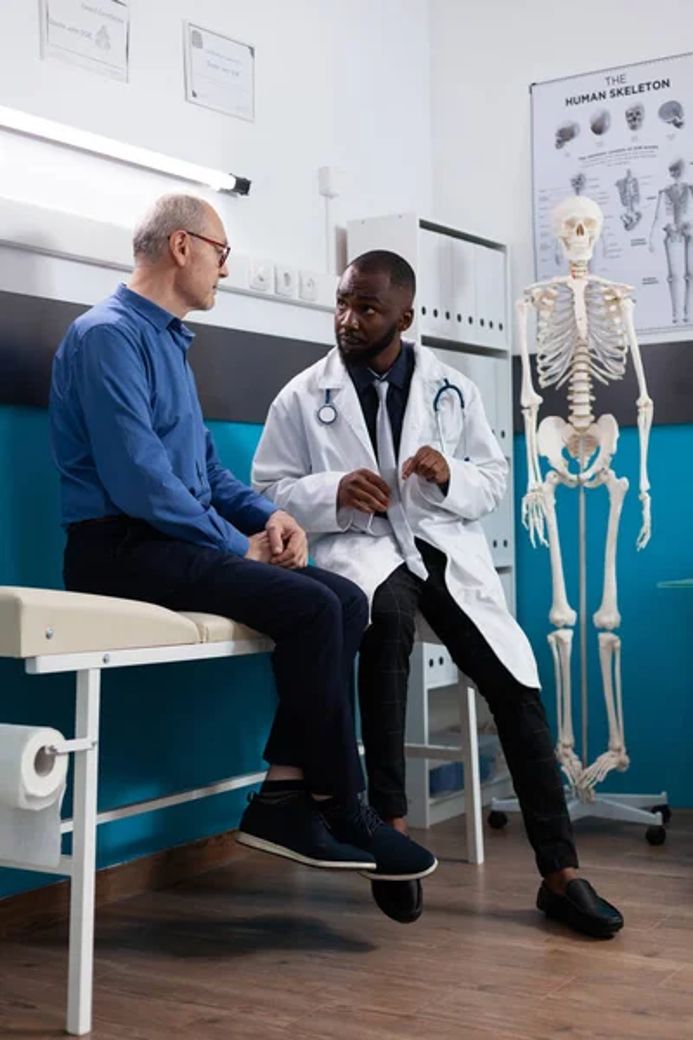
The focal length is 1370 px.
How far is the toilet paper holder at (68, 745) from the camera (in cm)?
206.2
